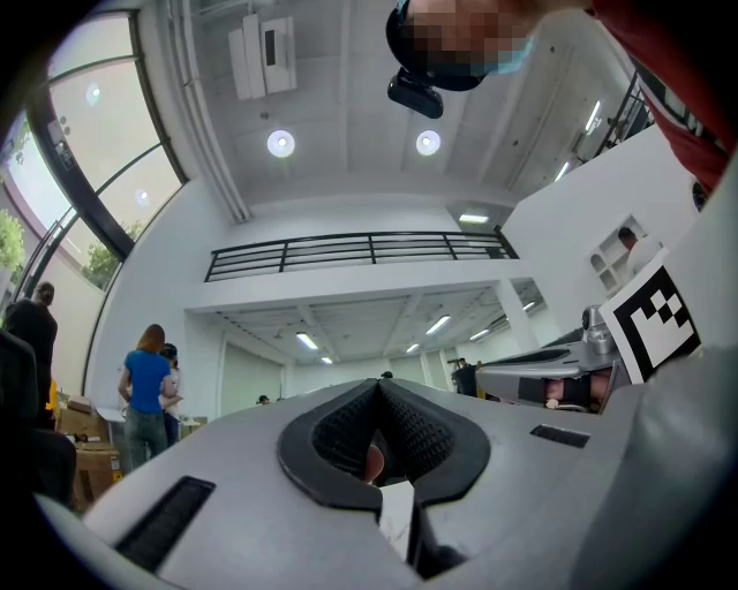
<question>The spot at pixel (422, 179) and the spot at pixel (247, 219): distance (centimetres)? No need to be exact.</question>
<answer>451</answer>
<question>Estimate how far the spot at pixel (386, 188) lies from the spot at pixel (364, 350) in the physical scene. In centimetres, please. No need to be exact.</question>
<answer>502</answer>
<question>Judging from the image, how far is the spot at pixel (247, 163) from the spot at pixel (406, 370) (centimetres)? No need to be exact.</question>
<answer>847</answer>
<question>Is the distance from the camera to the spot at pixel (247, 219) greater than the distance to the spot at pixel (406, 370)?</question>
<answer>no</answer>
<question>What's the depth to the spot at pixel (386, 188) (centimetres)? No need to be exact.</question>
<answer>373</answer>
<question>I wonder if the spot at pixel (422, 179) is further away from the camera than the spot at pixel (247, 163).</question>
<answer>yes</answer>
